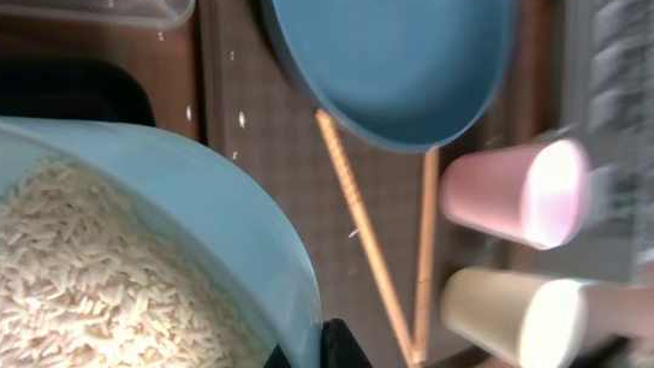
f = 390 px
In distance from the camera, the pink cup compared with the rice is farther.
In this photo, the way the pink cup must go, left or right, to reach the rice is left.
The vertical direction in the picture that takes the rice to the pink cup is up.
